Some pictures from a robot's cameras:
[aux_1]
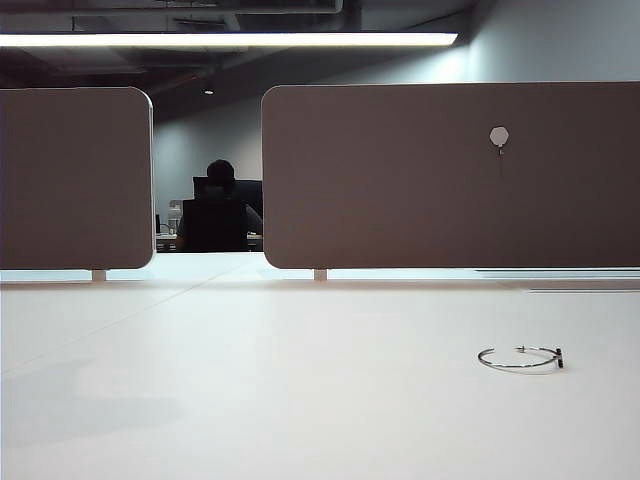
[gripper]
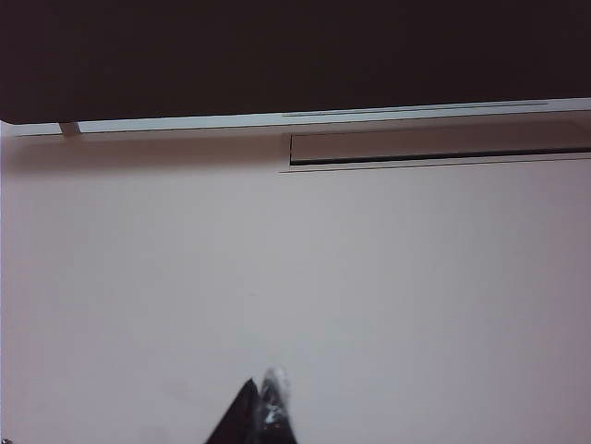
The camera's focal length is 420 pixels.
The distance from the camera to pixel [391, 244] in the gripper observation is 360 mm.
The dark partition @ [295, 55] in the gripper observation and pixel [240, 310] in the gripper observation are 368 mm apart.
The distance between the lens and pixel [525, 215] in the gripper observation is 388 mm.
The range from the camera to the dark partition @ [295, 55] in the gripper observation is 543 mm.
